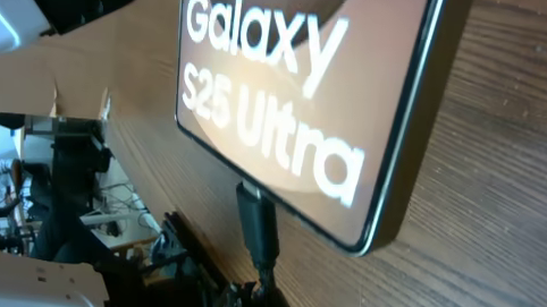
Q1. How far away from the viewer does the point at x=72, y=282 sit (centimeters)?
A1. Depth: 31.7 centimeters.

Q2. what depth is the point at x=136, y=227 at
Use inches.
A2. Depth: 120.0 inches.

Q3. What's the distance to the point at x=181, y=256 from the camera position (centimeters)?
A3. It's about 49.0 centimeters away.

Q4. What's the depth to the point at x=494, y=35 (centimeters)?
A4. The point at x=494, y=35 sits about 23.3 centimeters away.

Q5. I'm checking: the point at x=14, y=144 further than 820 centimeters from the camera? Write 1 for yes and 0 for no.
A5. 0

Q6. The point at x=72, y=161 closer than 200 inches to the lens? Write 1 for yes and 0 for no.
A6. 1

